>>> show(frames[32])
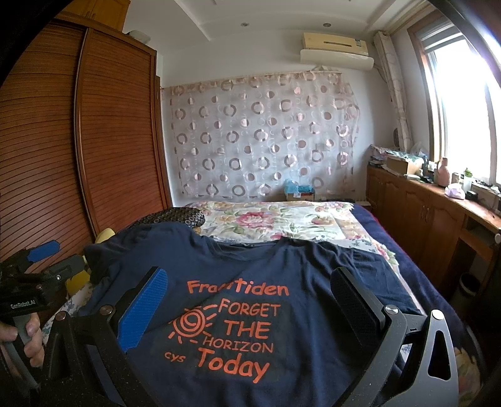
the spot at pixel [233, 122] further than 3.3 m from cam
no
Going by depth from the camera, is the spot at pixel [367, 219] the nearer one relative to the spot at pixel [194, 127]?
yes
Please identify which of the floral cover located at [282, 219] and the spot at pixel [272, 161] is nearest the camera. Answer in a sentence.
Pretty sure it's the floral cover located at [282, 219].
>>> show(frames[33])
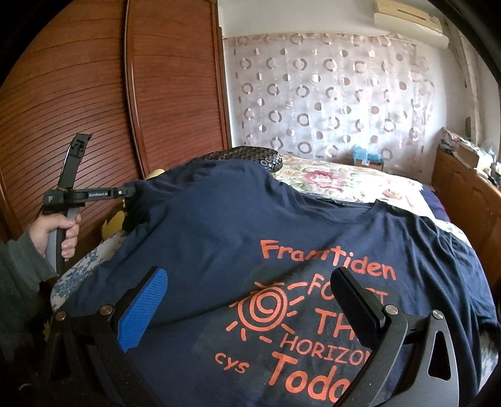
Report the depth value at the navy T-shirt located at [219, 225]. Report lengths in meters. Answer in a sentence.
That's 0.35 m.
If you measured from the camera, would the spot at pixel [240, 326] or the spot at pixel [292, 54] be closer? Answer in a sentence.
That would be the spot at pixel [240, 326].
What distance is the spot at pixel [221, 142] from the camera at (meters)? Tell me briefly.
Looks like 1.31 m.
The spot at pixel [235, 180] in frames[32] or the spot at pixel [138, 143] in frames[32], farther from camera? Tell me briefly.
the spot at pixel [235, 180] in frames[32]
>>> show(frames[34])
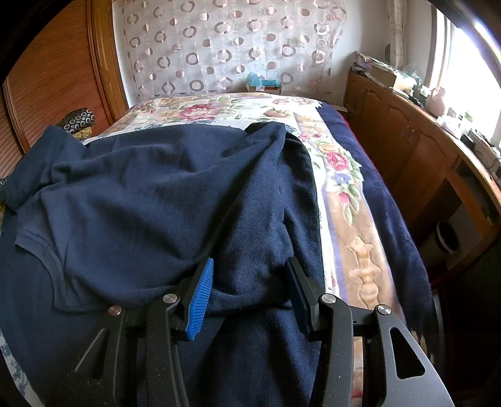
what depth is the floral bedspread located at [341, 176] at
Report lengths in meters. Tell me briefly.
Estimated at 0.61 m.
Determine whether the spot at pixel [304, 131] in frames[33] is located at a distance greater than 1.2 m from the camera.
yes
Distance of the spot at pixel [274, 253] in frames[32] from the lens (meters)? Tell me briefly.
Looks like 0.43 m.
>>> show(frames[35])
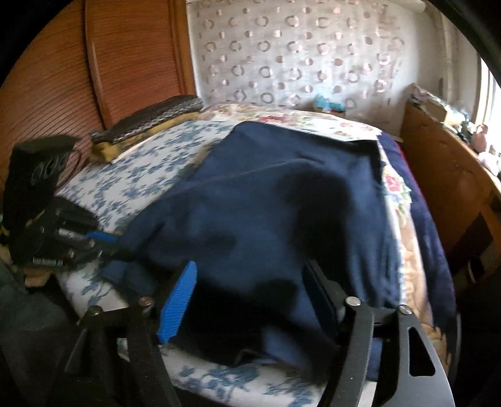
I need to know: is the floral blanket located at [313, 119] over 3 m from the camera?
no
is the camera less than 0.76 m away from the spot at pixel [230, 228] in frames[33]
yes
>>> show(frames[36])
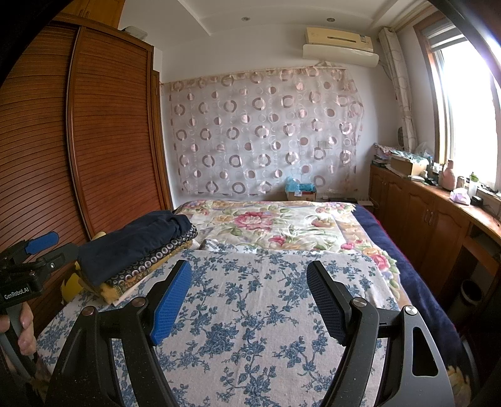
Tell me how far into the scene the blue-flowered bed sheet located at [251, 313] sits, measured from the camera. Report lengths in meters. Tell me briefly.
Approximately 0.28 m.
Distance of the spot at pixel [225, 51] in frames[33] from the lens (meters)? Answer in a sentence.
I'd estimate 1.67 m.
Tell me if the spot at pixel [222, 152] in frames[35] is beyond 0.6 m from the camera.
no
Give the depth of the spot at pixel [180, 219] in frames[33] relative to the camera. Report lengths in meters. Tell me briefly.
Depth: 0.33 m.
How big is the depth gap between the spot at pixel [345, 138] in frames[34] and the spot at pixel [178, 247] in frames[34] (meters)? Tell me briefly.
About 0.67 m.
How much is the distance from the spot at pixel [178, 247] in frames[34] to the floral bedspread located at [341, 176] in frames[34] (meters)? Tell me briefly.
Around 0.62 m.
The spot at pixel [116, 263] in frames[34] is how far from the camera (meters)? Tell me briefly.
0.13 m from the camera.
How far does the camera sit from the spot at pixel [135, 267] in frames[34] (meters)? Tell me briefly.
Roughly 0.13 m from the viewpoint.
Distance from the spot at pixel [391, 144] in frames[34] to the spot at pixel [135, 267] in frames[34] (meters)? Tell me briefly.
Just about 1.48 m.
